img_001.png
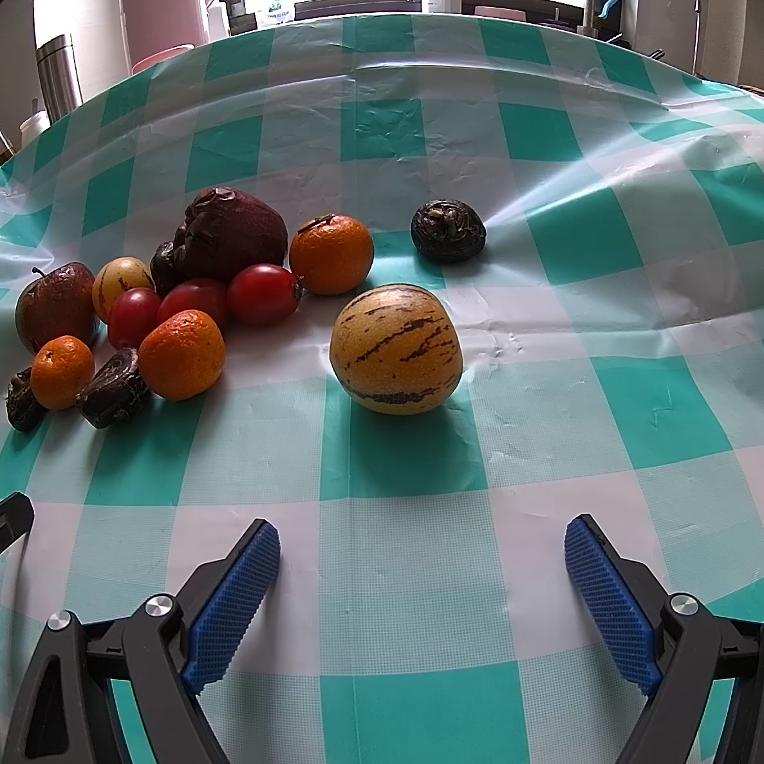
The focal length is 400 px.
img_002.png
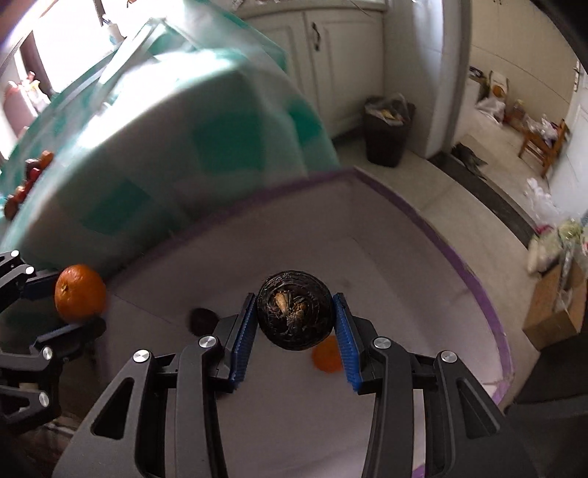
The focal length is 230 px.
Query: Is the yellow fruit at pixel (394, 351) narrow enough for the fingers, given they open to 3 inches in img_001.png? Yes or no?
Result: yes
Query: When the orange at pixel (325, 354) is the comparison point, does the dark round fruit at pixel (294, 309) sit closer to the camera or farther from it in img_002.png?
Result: closer
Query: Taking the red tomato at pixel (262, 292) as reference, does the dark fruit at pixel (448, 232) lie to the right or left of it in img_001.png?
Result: right
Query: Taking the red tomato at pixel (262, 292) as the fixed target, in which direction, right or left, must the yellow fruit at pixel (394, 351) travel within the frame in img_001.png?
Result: left
